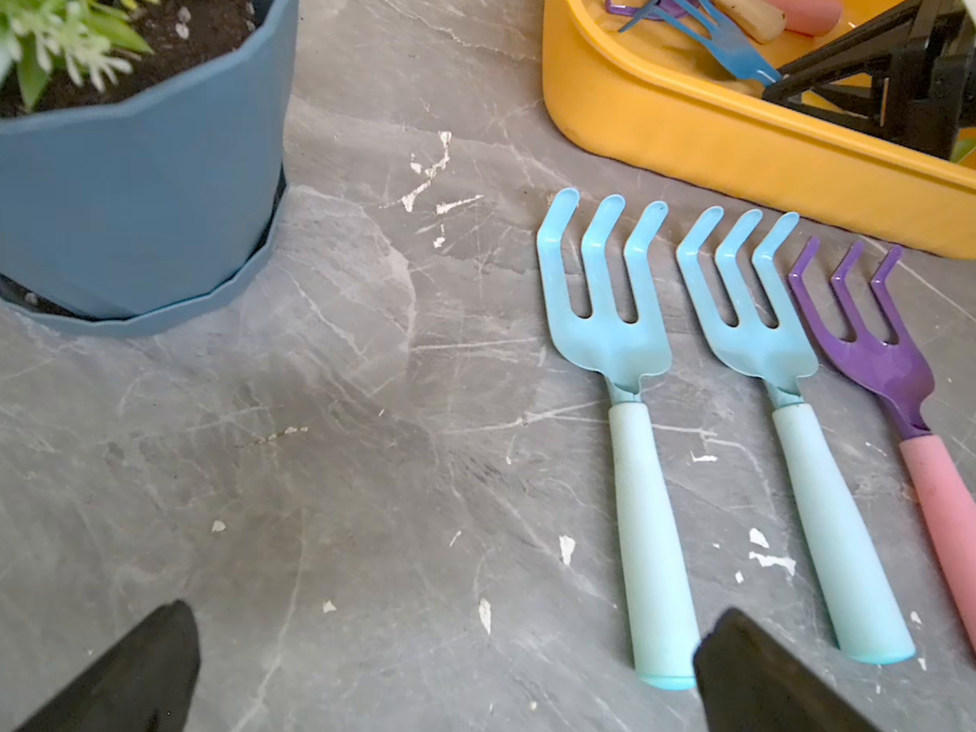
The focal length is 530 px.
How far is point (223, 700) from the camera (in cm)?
17.7
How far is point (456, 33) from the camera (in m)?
0.34
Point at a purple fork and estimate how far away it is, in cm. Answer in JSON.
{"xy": [888, 366], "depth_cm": 29.4}
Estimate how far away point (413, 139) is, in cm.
29.7
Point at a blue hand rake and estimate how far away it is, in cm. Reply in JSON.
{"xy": [625, 350], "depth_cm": 26.2}
